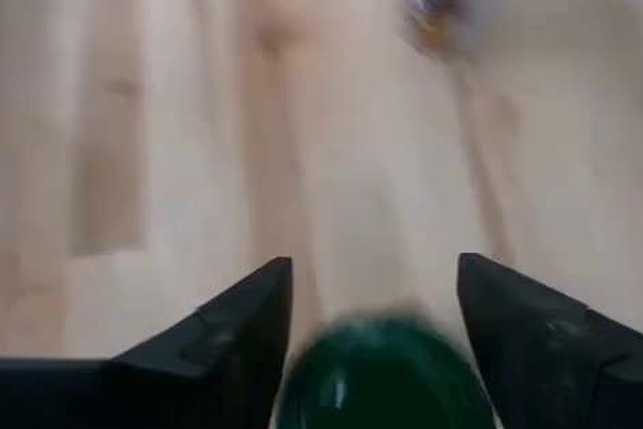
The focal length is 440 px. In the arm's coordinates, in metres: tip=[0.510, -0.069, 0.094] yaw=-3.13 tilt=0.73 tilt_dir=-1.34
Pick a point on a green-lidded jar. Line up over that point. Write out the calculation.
Green-lidded jar: at (380, 383)
Spot straight below the gripper: (394, 312)
Offset right in the picture ≈ 0.001 m
Offset up in the picture ≈ -0.026 m
Picture right, in the arm's axes = (cos(yaw), sin(yaw)) = (cos(-3.13), sin(-3.13)) = (-1.000, -0.012)
Picture up, in the arm's axes = (-sin(yaw), cos(yaw)) = (0.012, -1.000)
Move = offset right × picture right + offset up × picture up = 0.001 × (-1.000, -0.012) + (-0.026) × (0.012, -1.000) = (-0.001, 0.026) m
Goal = tip + move = (0.510, -0.069) + (-0.001, 0.026) = (0.509, -0.043) m
Length of the move = √((-0.001)² + 0.026²) = 0.026 m
Already lined up (within 0.02 m)? 0.026 ≥ 0.02, so no
